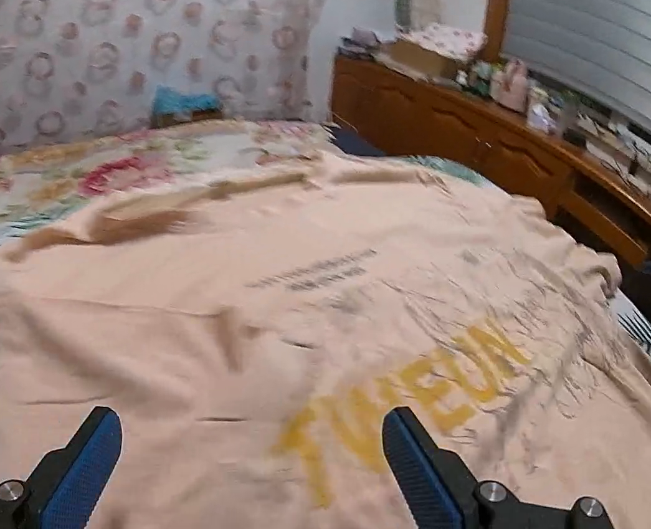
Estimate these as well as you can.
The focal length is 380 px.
Query: How far into the scene is the peach cotton T-shirt near (197, 344), counting from the camera (millimetres)?
Result: 188
Query: the depth at point (423, 409) (millimetres)?
Result: 185
Query: 70mm: is point (124, 467) farther than that from the camera? (yes/no)
Result: yes
Query: is point (21, 295) behind point (524, 321) depth-wise
(yes/no)
Result: no
